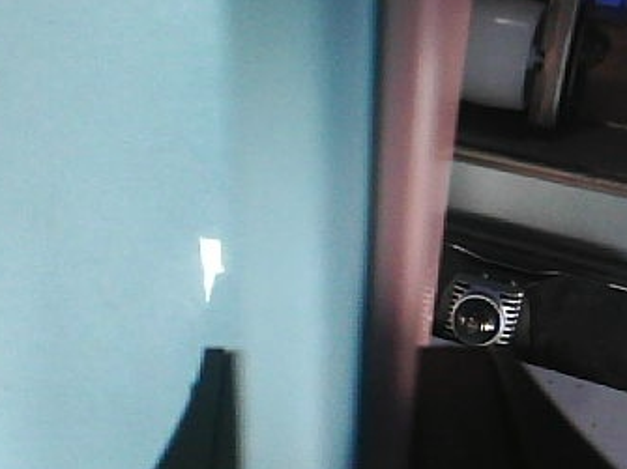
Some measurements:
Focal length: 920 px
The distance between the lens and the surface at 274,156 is one hundred thirty-three millimetres.
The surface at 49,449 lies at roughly one hundred seventy-one millimetres from the camera.
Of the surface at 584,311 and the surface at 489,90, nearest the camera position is the surface at 489,90.
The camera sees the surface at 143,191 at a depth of one hundred forty-four millimetres.
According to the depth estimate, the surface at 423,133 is one hundred two millimetres from the camera.
